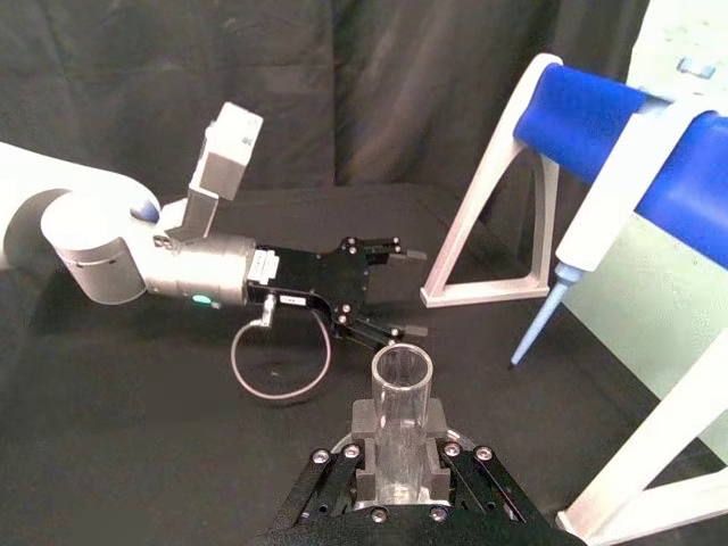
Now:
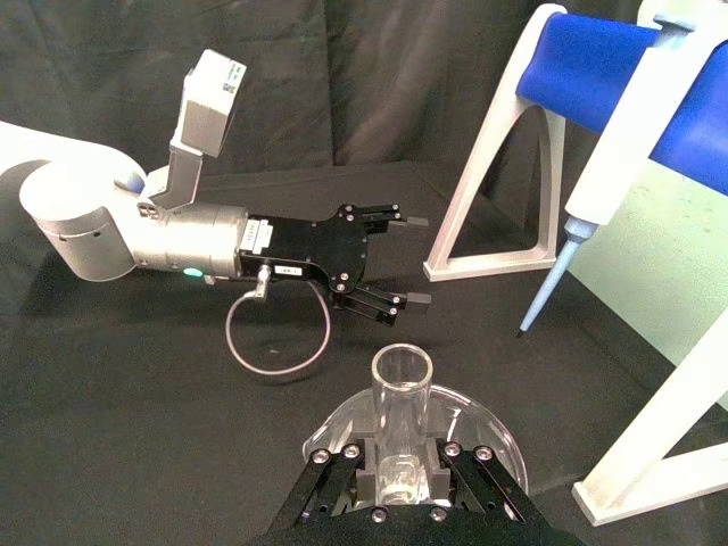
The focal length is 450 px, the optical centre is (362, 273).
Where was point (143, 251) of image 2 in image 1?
[156, 279]
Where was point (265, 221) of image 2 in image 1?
[272, 251]
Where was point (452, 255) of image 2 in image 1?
[448, 282]
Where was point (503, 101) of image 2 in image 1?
[501, 141]
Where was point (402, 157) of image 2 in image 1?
[402, 180]
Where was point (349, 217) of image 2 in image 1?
[352, 250]
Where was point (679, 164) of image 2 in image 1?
[661, 219]
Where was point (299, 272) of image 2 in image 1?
[303, 302]
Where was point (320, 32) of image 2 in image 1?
[327, 60]
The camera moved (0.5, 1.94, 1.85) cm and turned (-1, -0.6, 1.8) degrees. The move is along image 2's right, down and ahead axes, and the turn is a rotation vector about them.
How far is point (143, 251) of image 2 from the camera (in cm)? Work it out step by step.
In image 1: (156, 279)
Lens distortion: small
Corrected for the turn = (156, 279) rotated by (1, 0.6, -1.8) degrees = (162, 277)
Shift in y = 277 − 251 = 26 px
Pixels from centre = 277 − 273 = 4 px
Depth = (focal length × move down − pixels from centre × move ahead) ÷ shift = (450 × 1.94 − 4 × 1.85) ÷ 26 = (873 − 7.4) ÷ 26 = 865.6 ÷ 26 = 33.3 cm
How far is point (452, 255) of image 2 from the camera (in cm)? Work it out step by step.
In image 1: (448, 282)
Lens distortion: small
Corrected for the turn = (448, 282) rotated by (1, 0.6, -1.8) degrees = (453, 271)
Shift in y = 271 − 255 = 16 px
Pixels from centre = 271 − 273 = -2 px
Depth = (focal length × move down − pixels from centre × move ahead) ÷ shift = (450 × 1.94 − (-2) × 1.85) ÷ 16 = (873 − (-3.7)) ÷ 16 = 876.7 ÷ 16 = 54.8 cm
